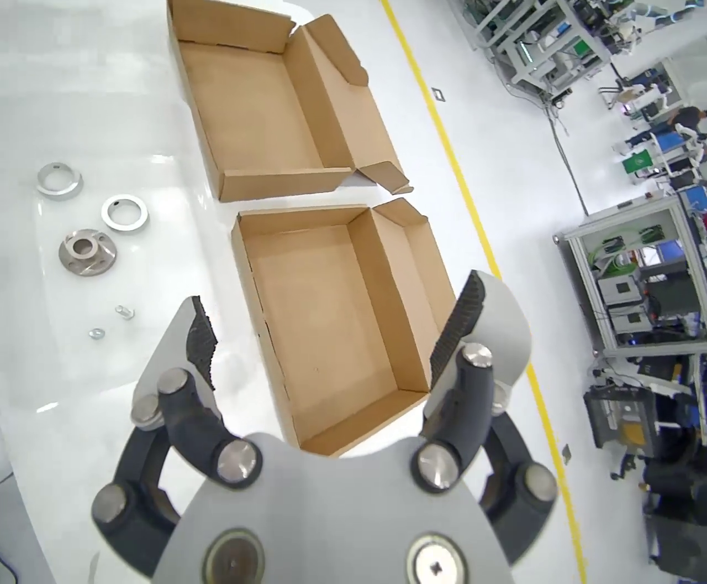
Depth reading at the spot at 626,262?

7.3 ft

Tell me how far it is between the spot at 608,338 and the spot at 107,158.

11.4 ft

At what distance from the camera does the spot at 107,158 appear?

1.1 ft

